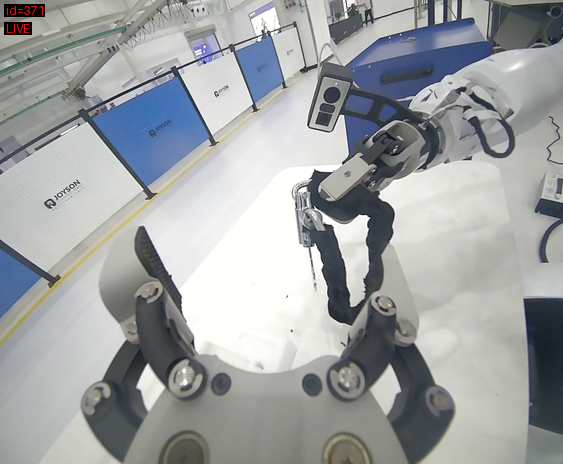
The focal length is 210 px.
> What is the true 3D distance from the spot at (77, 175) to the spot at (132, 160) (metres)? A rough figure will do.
0.7
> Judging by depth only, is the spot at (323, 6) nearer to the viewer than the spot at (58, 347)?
no
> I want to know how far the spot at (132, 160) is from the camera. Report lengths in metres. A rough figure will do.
2.6
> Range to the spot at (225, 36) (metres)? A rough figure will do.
5.1
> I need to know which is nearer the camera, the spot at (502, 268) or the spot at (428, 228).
spot at (502, 268)
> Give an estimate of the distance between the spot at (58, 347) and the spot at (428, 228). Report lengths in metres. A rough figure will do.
2.3
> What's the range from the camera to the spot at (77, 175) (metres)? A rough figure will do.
2.1
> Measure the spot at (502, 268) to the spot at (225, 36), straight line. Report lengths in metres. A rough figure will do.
7.1
